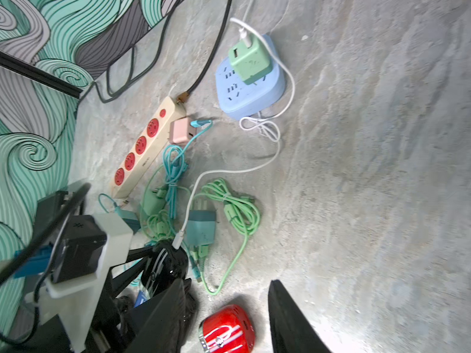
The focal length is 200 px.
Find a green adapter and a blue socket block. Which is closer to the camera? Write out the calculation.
Green adapter: at (251, 61), depth ≈ 25.4 cm
Blue socket block: at (243, 98), depth ≈ 29.2 cm
Compare the depths: 25.4 < 29.2
Closer: green adapter
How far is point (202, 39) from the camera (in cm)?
41.4
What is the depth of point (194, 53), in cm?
42.1
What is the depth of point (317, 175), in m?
0.248
